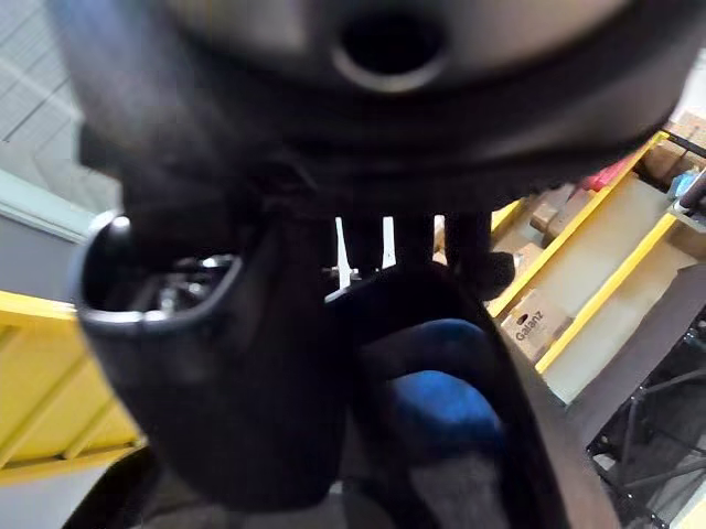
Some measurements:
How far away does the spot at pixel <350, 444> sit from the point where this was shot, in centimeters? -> I'd say 9.2 centimeters.
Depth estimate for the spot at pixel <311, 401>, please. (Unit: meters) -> It's about 0.080 meters away.
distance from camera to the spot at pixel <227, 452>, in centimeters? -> Estimated at 6.7 centimeters.
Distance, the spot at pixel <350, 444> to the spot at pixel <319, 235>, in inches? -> About 2.4 inches apart.
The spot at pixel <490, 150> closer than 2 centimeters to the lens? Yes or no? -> no
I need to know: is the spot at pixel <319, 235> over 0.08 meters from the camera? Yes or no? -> yes
